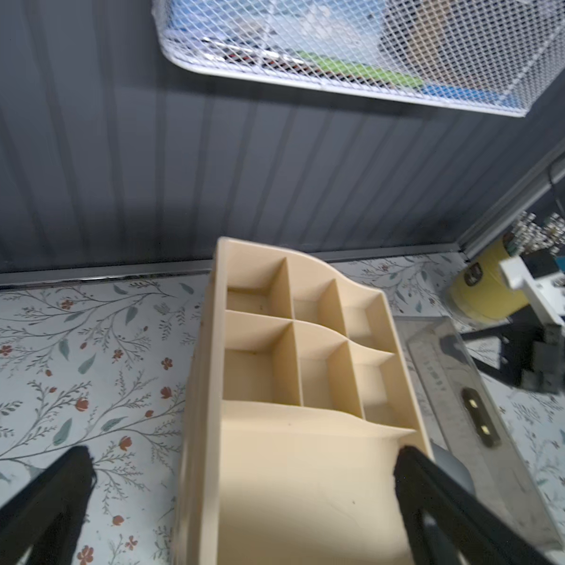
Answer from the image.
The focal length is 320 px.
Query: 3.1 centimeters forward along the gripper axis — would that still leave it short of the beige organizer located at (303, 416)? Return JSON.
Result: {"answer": true}
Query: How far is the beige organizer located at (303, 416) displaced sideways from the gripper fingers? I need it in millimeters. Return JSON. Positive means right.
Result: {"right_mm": 36}
